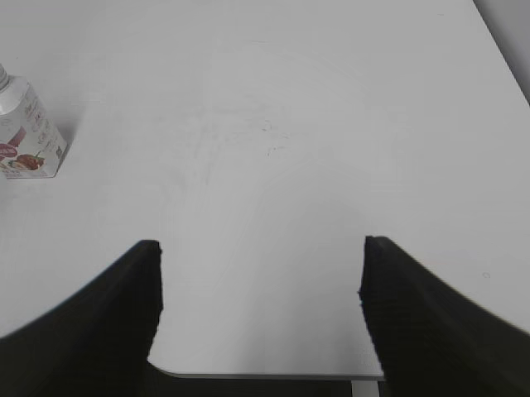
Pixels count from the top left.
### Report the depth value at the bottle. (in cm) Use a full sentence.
The bottle is at a depth of 41 cm.

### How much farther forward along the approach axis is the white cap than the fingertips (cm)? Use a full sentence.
Counting only the direction the gripper points, the white cap is ahead of the jaw tips by 29 cm.

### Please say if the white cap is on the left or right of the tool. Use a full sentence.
For alignment with the white cap, the direction of travel is left.

